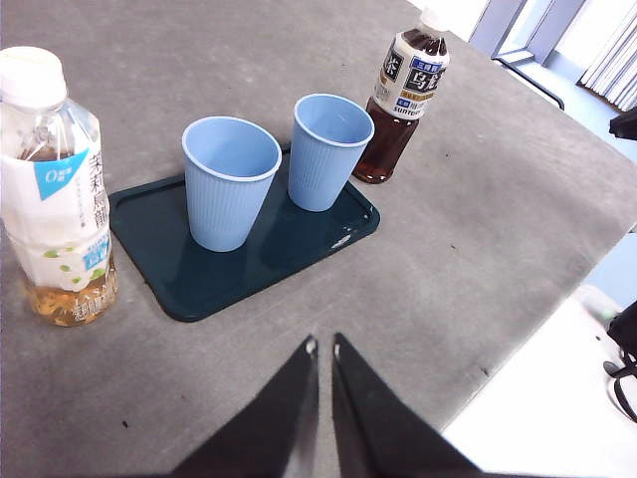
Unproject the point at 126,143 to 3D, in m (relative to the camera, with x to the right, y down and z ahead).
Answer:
(-0.223, -0.107, 0.508)

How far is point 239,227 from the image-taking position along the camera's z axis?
0.419m

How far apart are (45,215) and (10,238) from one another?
3.6 centimetres

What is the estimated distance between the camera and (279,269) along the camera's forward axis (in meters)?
0.448

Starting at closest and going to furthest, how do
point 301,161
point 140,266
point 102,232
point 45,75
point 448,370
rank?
point 45,75, point 102,232, point 140,266, point 448,370, point 301,161

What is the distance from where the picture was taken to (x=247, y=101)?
62.4 centimetres

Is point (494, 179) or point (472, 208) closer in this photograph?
point (472, 208)

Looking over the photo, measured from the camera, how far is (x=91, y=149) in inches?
10.56

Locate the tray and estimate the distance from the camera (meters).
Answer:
(160, 213), 0.454 meters

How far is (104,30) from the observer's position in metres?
0.637

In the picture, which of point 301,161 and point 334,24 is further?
point 334,24

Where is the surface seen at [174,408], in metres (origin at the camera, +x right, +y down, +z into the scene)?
(-0.114, 0.128, 0.344)

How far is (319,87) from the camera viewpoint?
0.700 meters

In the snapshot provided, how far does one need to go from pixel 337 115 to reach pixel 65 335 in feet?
1.080

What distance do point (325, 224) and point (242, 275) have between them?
121 mm

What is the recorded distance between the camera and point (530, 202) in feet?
2.150

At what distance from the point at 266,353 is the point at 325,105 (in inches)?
10.35

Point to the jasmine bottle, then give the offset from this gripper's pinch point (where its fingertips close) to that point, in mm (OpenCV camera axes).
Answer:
[55,190], offset (-153, -57, 132)

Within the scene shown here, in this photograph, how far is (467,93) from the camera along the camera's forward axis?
829 millimetres
